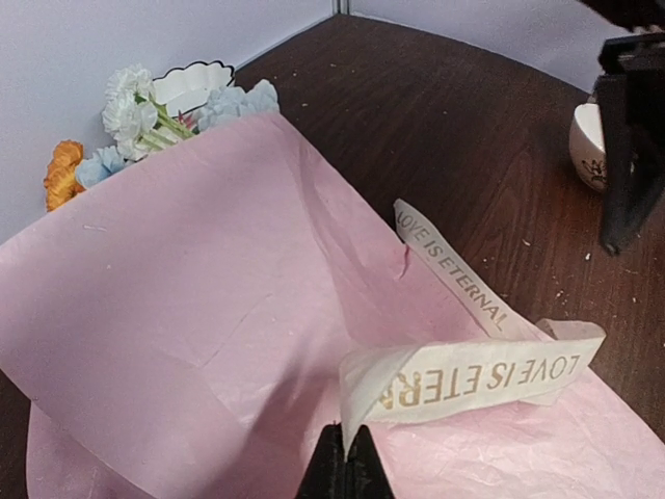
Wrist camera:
The flowers seen at 135,114: more than 100 mm from the lens or not? Reply YES or NO. Answer: YES
Where along the depth axis is the ribbon seen at 478,379, counting from the camera? Measure in millimetres. Leave out the unit. Answer: 108
If I'm looking through this camera, how far away is the spot at pixel 450,47? Measure in millimetres. Leave out the unit. Answer: 492
What's the camera depth reading for the spot at pixel 395,436? Measure in millimetres. Leave out the unit. Answer: 137
